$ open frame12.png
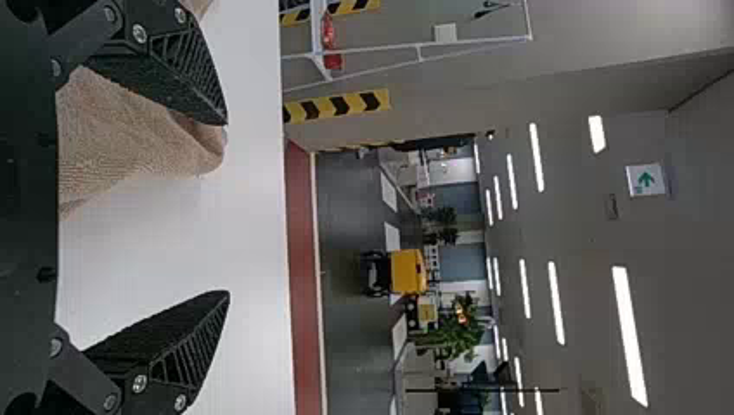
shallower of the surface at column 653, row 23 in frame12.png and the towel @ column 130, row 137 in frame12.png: The towel @ column 130, row 137 in frame12.png.
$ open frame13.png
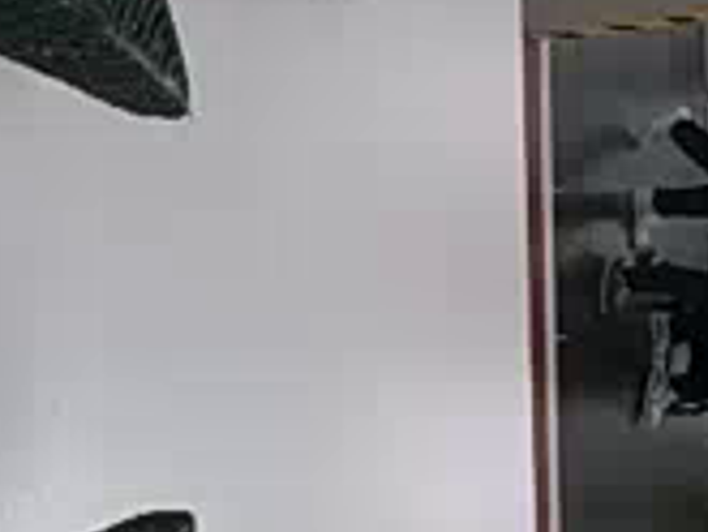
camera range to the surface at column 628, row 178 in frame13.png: 4.17 m.
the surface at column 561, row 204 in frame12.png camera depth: 5.22 m.
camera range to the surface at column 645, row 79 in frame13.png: 4.65 m.
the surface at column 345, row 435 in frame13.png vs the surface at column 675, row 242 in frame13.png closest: The surface at column 345, row 435 in frame13.png.
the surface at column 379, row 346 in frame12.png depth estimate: 5.33 m.
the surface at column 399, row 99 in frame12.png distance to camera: 2.21 m.
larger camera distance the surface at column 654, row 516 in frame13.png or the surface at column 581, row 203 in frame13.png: The surface at column 654, row 516 in frame13.png.
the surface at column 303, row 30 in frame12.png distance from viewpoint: 2.37 m.
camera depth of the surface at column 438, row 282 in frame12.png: 10.75 m.
